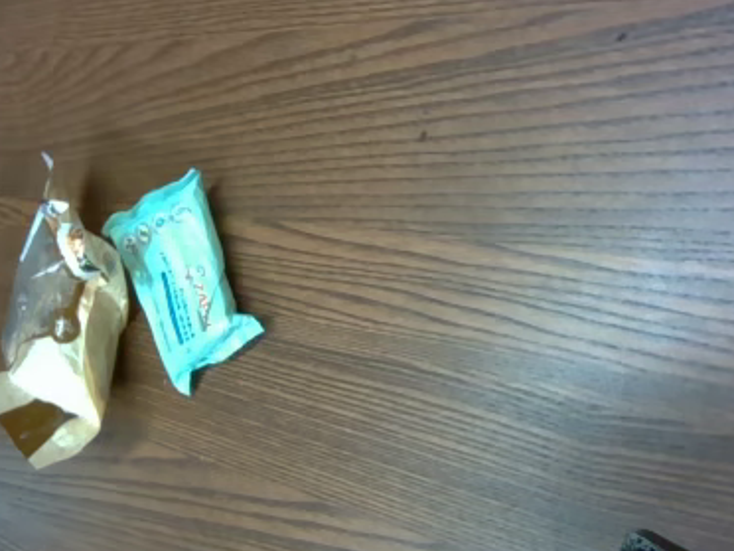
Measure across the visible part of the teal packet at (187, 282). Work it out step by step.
Real size ≈ 11.9 cm
Endpoints: (147, 194), (222, 358)
Apparent size = √((222 − 147)² + (358 − 194)²) = 180 px
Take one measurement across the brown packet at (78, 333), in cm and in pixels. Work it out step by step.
Real size ≈ 6.9 cm
Endpoints: (11, 309), (115, 347)
Apparent size = √((115 − 11)² + (347 − 309)²) = 111 px
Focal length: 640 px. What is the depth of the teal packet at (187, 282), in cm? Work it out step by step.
Distance from the camera = focal length × real size / apparent size = 640 × 11.9 / 180 = 42.3 cm
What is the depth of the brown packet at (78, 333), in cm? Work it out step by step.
Distance from the camera = focal length × real size / apparent size = 640 × 6.9 / 111 = 39.8 cm
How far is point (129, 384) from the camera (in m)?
0.468
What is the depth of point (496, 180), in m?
0.337
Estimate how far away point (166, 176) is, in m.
0.453
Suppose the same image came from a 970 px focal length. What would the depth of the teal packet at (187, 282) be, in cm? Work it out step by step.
Distance from the camera = focal length × real size / apparent size = 970 × 11.9 / 180 = 64.1 cm
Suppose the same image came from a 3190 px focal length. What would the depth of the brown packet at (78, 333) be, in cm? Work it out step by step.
Distance from the camera = focal length × real size / apparent size = 3190 × 6.9 / 111 = 198.3 cm
